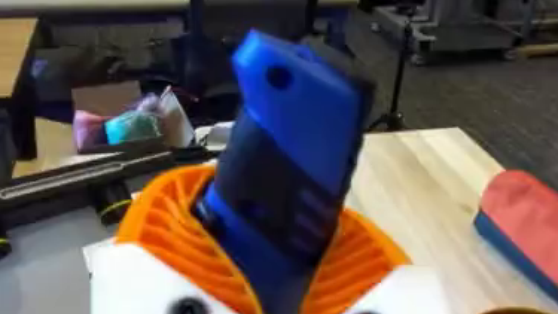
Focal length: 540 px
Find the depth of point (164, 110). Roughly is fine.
44 in
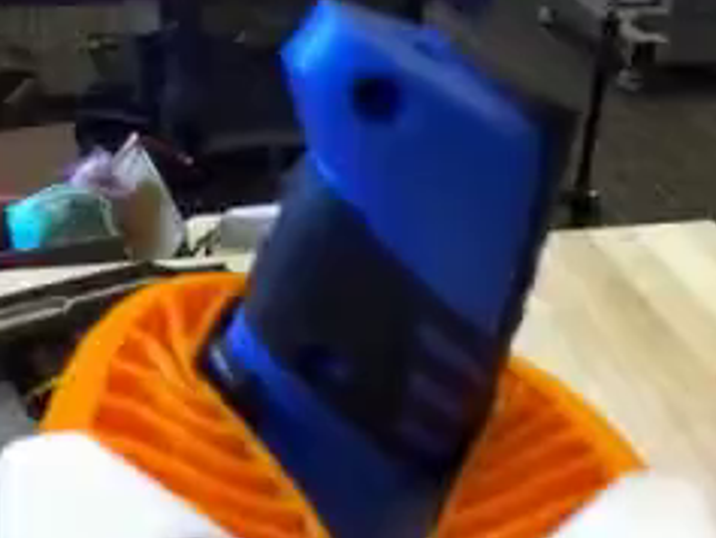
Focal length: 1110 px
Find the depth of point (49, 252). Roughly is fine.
38 in
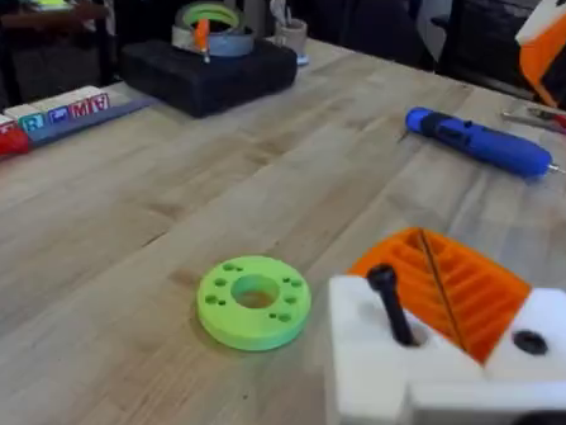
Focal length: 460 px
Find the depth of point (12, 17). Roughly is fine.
52 in
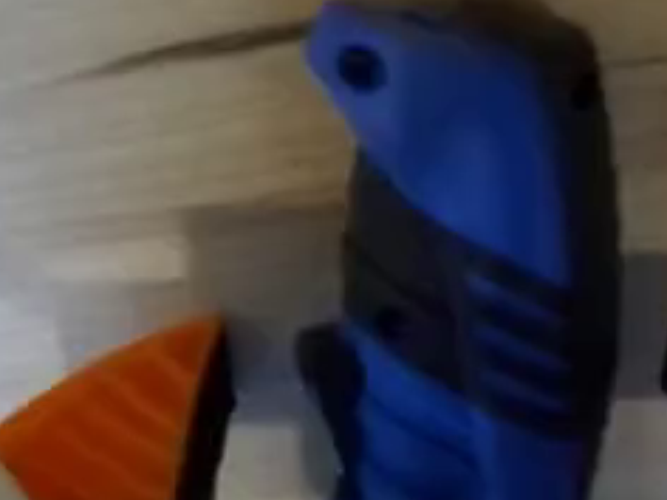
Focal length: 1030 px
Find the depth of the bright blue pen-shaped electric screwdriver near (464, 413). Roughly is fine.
7 in
